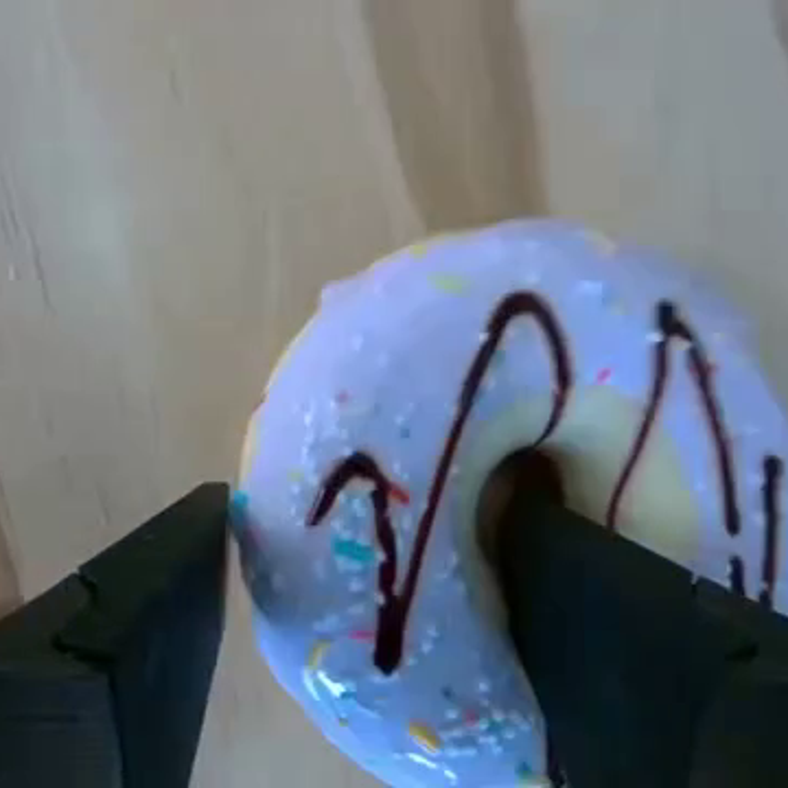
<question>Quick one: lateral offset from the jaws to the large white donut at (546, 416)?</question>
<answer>0.023 m right</answer>
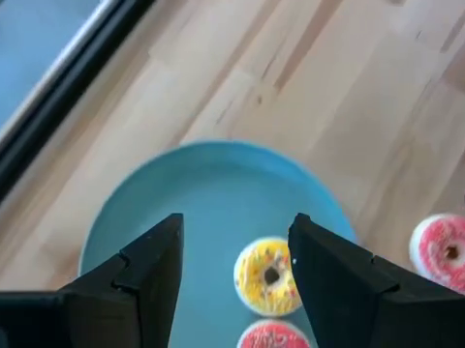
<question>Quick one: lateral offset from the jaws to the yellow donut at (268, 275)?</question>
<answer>0.026 m right</answer>
